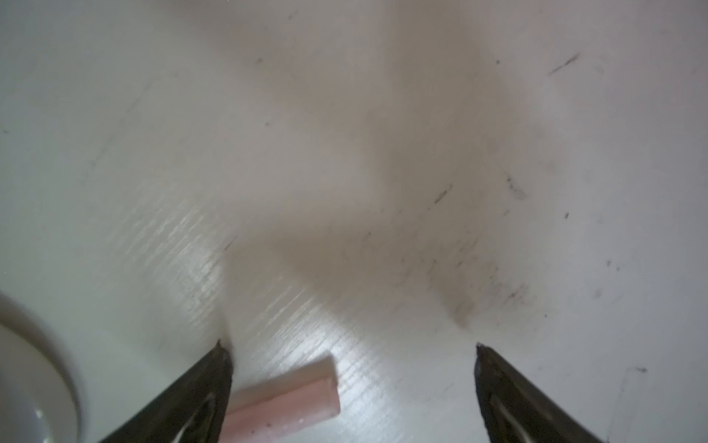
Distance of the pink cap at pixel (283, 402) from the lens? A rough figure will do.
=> 4 in
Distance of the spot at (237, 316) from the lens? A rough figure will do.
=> 4 in
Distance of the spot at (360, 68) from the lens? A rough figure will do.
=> 3 in
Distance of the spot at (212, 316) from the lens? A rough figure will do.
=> 4 in
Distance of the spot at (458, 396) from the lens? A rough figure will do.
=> 4 in
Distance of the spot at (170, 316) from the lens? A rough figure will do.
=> 4 in
